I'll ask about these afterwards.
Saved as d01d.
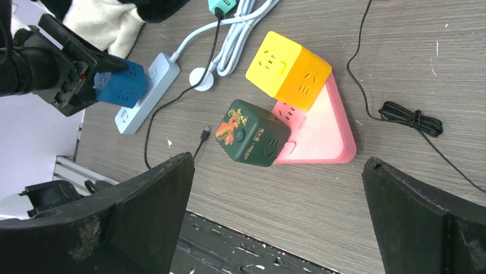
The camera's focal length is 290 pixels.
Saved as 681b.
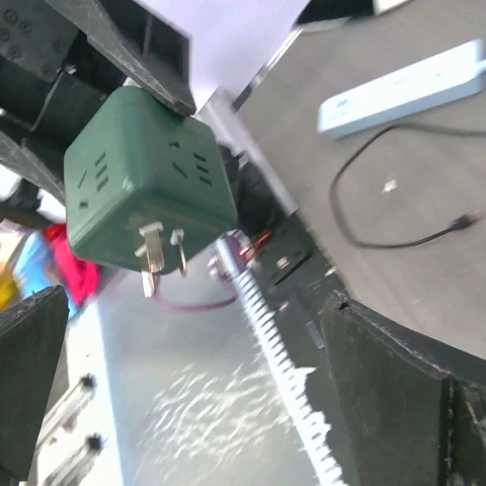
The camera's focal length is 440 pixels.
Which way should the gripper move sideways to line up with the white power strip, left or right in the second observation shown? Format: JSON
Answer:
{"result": "right"}
